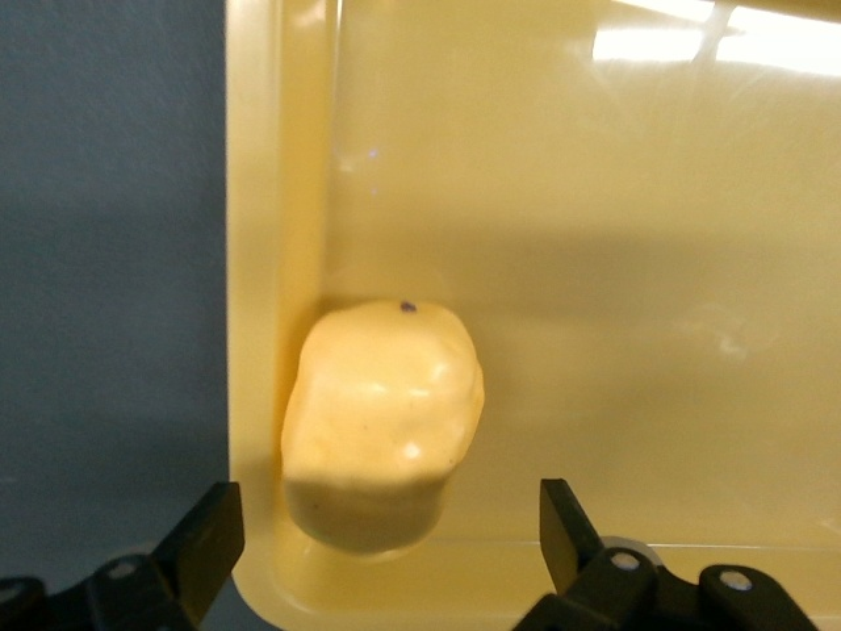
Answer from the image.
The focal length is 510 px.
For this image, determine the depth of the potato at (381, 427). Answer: 14.0cm
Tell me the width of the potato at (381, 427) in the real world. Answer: 5.6cm
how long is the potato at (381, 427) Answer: 8.1cm
